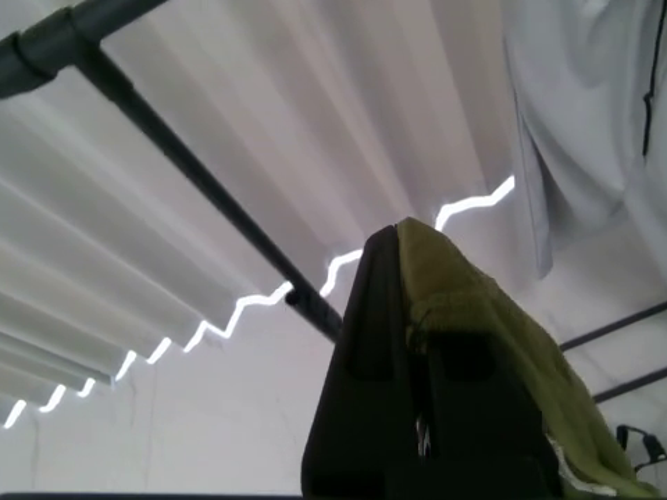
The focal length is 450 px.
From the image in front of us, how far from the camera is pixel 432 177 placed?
1.364 m

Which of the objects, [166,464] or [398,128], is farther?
[166,464]

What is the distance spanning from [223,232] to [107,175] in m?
0.341

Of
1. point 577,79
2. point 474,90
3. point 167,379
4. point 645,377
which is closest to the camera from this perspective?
point 577,79

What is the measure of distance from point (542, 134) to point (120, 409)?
1633 millimetres

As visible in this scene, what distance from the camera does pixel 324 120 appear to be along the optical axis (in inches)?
45.23

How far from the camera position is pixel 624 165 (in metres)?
0.575

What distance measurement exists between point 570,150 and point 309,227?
36.50 inches

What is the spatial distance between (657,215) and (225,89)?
89.0cm

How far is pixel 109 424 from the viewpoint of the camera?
1.613 meters

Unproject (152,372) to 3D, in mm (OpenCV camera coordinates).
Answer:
(-653, 445, 1651)

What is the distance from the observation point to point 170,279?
1421mm

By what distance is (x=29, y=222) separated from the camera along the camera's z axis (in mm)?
1156

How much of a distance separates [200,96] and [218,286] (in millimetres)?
701

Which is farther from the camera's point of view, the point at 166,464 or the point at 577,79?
the point at 166,464

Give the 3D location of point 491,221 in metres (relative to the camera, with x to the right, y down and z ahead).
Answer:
(0.501, -0.090, 1.394)

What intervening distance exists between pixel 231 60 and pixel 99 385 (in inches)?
53.21

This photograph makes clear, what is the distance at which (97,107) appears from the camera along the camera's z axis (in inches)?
38.69

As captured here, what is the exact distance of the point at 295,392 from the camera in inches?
53.93

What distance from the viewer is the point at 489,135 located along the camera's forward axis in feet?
4.168

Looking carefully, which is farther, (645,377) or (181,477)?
(181,477)

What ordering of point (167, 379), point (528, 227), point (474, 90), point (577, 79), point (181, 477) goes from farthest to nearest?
point (167, 379), point (181, 477), point (474, 90), point (528, 227), point (577, 79)

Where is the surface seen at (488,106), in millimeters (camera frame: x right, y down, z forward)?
(423, -393, 1196)
